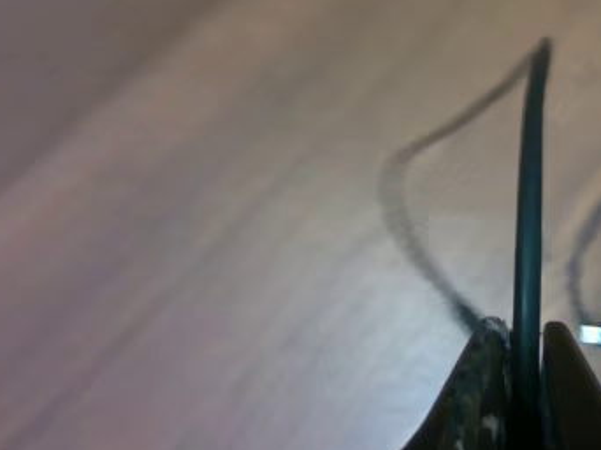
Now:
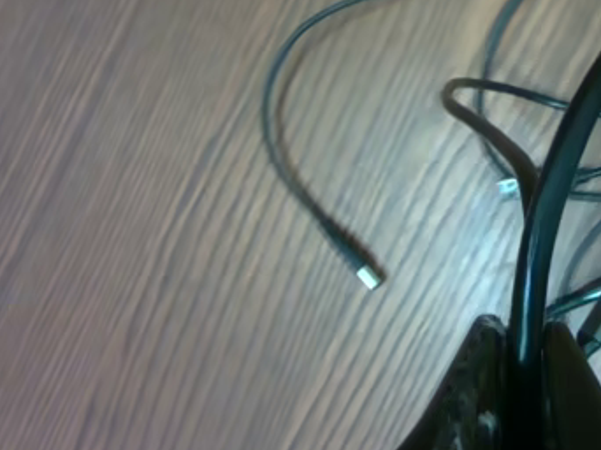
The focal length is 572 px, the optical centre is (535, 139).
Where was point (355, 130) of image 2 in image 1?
[478, 259]
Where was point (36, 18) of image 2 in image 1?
[256, 111]
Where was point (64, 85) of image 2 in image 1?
[260, 165]
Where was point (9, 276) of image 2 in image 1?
[164, 304]
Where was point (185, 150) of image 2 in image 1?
[340, 240]
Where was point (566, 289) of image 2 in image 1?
out of view
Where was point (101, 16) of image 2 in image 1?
[306, 123]
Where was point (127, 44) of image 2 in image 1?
[319, 149]
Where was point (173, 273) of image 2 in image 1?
[300, 335]
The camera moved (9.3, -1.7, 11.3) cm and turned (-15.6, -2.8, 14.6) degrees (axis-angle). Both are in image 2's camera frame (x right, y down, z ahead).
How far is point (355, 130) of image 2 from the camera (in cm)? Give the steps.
Match in image 1: (478, 259)
Lens distortion: small
Corrected for the turn = (478, 259) rotated by (15.6, 2.8, -14.6) degrees = (519, 110)
Shift in x = 519 - 355 = 164 px
Pixels from centre = 519 - 535 = -16 px
Depth = (focal length * move right - pixels from centre * move ahead) / shift = (572 * 9.3 - (-16) * 11.3) / 164 = (5319.6 - (-180.8)) / 164 = 5500.4 / 164 = 33.5 cm
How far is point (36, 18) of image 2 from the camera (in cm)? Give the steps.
Match in image 1: (256, 111)
Lens distortion: too large to triangulate
Depth by eye ≈ 36.1 cm
